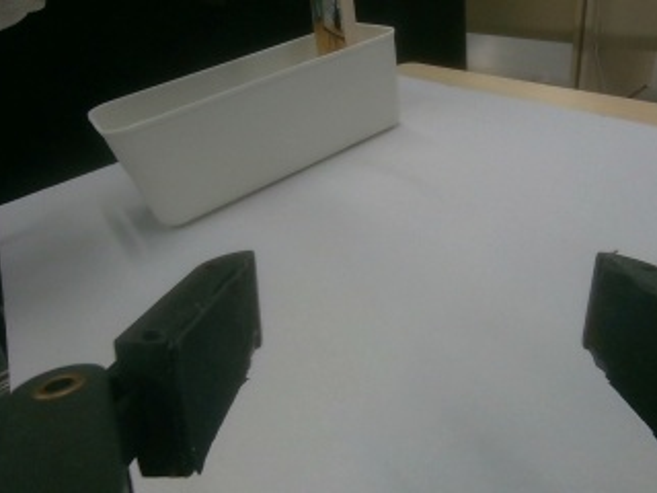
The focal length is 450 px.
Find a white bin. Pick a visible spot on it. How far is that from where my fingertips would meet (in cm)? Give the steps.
Where the fingertips would meet: at (418, 272), depth ~ 11.2 cm
White bin: at (224, 128), depth ~ 36.5 cm
Forward = object depth - fingertip depth = 36.5 - 11.2 = 25.3 cm
Right of the fingertips ~ -13.9 cm
Down from the fingertips ~ -10.3 cm
Distance = sqrt(forward**2 + right**2 + down**2) = sqrt(25.3**2 + (-13.9)**2 + (-10.3)**2) = 30.6 cm
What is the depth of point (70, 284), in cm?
34.6
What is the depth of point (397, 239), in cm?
32.3
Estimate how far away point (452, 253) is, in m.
0.300
